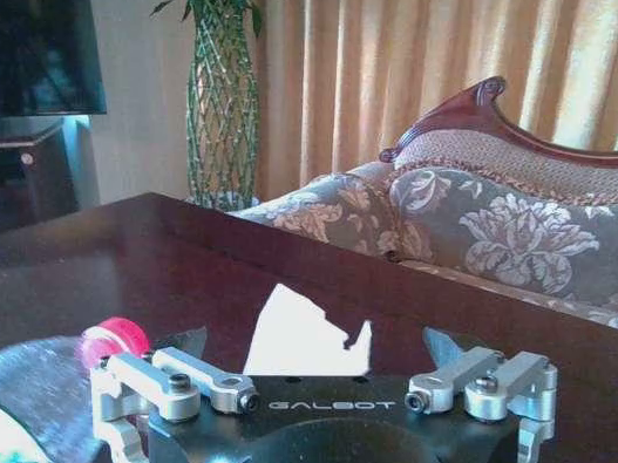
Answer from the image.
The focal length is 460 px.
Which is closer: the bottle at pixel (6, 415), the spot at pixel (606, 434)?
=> the bottle at pixel (6, 415)
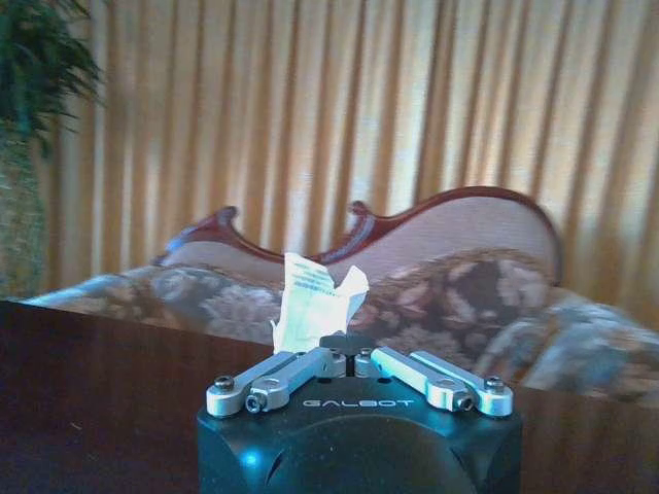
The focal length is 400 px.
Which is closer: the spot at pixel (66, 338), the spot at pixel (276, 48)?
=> the spot at pixel (66, 338)
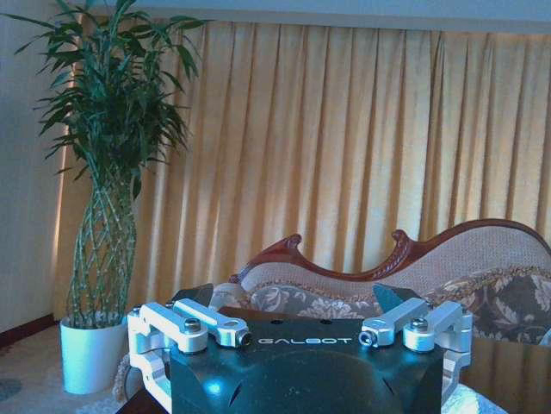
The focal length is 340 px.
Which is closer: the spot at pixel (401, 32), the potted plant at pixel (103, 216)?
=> the potted plant at pixel (103, 216)
